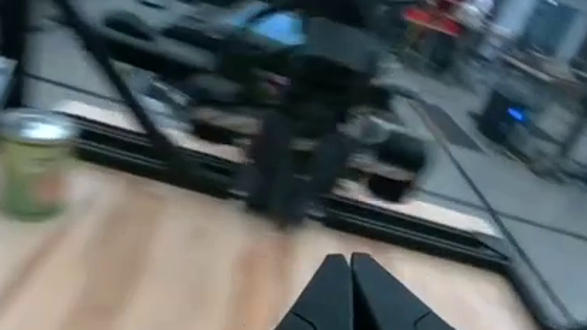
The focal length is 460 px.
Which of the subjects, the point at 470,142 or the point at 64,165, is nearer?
the point at 64,165

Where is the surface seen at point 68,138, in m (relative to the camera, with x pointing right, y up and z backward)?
(-0.231, 0.027, -0.476)

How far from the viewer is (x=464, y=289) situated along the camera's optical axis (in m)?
0.618

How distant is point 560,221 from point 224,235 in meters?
3.698

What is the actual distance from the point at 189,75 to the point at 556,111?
489.3 cm

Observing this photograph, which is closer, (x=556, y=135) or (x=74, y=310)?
(x=74, y=310)

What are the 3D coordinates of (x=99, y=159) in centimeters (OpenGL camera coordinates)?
(-26.4, 0.7, -63.0)

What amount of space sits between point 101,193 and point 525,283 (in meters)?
0.596

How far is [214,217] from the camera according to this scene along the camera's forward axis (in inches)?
23.53

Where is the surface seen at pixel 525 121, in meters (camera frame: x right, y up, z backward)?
(2.480, 0.465, -4.936)

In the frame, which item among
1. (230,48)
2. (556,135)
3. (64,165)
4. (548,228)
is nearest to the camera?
(64,165)

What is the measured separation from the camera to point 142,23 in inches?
41.46

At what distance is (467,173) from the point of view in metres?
3.908

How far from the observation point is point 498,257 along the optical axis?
700 mm

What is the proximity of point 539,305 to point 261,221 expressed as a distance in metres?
0.396

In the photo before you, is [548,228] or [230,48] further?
[548,228]

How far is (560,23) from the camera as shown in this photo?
476.4cm

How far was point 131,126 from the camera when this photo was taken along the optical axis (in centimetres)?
72.9

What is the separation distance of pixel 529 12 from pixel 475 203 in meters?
2.620

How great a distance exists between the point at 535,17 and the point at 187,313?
539.8cm

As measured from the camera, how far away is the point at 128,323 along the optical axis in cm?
40.1

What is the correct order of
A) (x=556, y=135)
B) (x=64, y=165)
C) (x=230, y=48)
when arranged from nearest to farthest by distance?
(x=64, y=165) < (x=230, y=48) < (x=556, y=135)

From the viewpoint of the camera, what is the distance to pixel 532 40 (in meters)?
4.915
